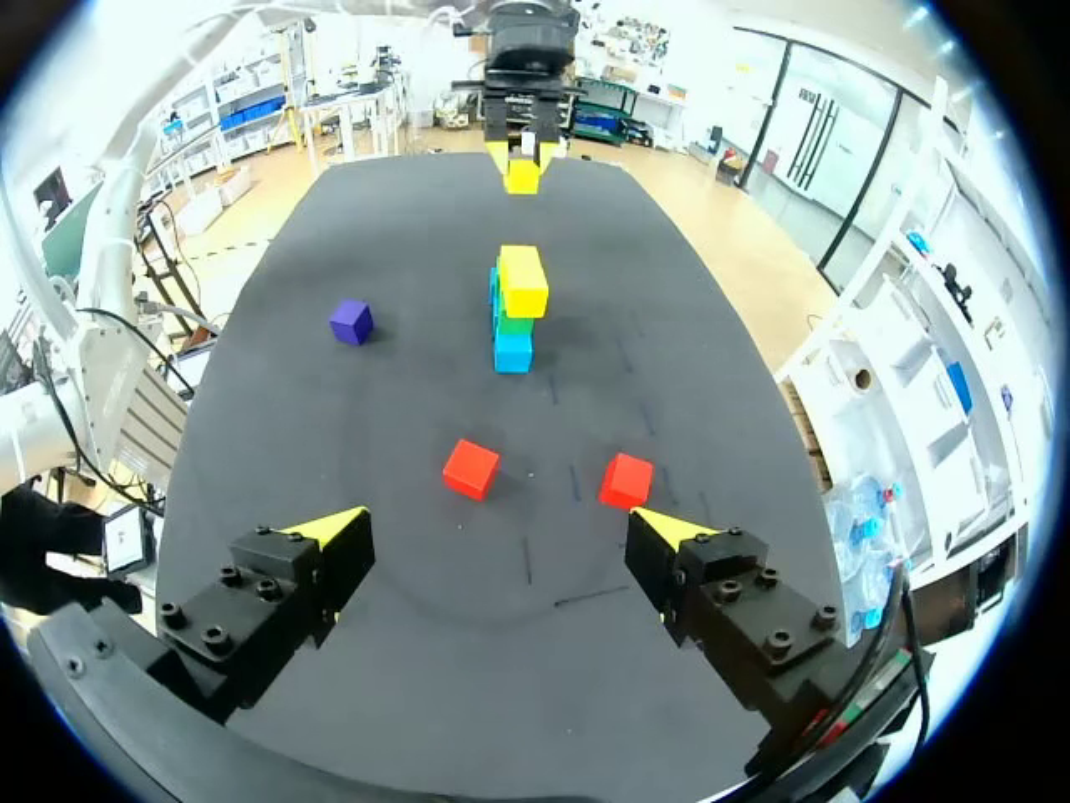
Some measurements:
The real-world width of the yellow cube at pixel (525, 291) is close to 3.5 cm.
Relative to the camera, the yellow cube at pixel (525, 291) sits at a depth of 25.7 cm.
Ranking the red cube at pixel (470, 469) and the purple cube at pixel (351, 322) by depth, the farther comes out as the purple cube.
